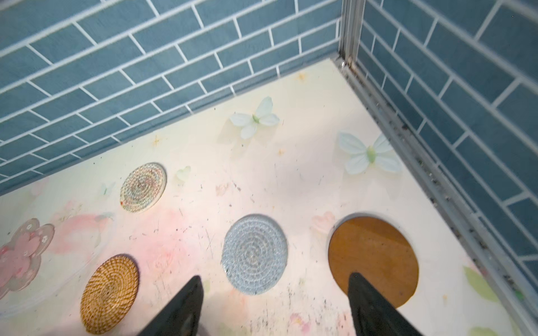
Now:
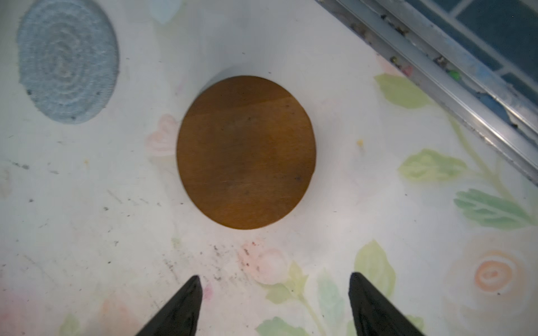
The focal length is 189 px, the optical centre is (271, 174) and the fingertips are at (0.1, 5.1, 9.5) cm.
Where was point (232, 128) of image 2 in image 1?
[370, 242]
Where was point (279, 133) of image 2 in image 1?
[397, 262]
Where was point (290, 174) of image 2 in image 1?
[396, 288]
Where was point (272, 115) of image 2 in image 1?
[396, 250]
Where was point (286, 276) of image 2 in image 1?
out of view
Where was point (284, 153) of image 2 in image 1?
[397, 274]
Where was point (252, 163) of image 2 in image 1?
[375, 267]
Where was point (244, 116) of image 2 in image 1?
[379, 241]
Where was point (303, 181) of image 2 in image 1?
[403, 297]
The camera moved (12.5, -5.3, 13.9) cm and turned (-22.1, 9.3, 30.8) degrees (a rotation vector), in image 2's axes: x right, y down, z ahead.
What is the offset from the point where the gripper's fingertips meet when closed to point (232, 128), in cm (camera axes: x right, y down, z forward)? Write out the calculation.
Match in image 1: (370, 242)
Lens distortion: small
With the camera's turn undone = (370, 242) rotated by (22.1, -9.3, -30.8) degrees = (334, 121)
Disparity in x = 334 - 232 = 102 px
Pixels from centre = 334 - 271 = 63 px
Depth = (focal length * move right - pixels from centre * move ahead) / disparity = (189 * 12.5 - 63 * 13.9) / 102 = (2362.5 - 875.7) / 102 = 1486.8 / 102 = 14.6 cm
Right of the camera: about -3.0 cm
Down from the camera: about -3.3 cm
From the fingertips = (right, down, depth) - fingertips = (-3.0, -3.3, 14.6) - (0.1, 5.1, 9.5) = (-3.1, -8.4, 5.1) cm
Between the fingers? no
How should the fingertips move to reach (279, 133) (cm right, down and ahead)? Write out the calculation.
Match in image 1: (397, 262)
Lens distortion: small
With the camera's turn undone = (397, 262) rotated by (22.1, -9.3, -30.8) degrees = (360, 124)
Disparity in x = 360 - 279 = 81 px
Pixels from centre = 360 - 271 = 89 px
Depth = (focal length * move right - pixels from centre * move ahead) / disparity = (189 * 12.5 - 89 * 13.9) / 81 = (2362.5 - 1237.1) / 81 = 1125.4 / 81 = 13.9 cm
Right of the camera: about 0.6 cm
Down from the camera: about -2.8 cm
From the fingertips = (right, down, depth) - fingertips = (0.6, -2.8, 13.9) - (0.1, 5.1, 9.5) = (0.5, -7.9, 4.4) cm
Between the fingers? no
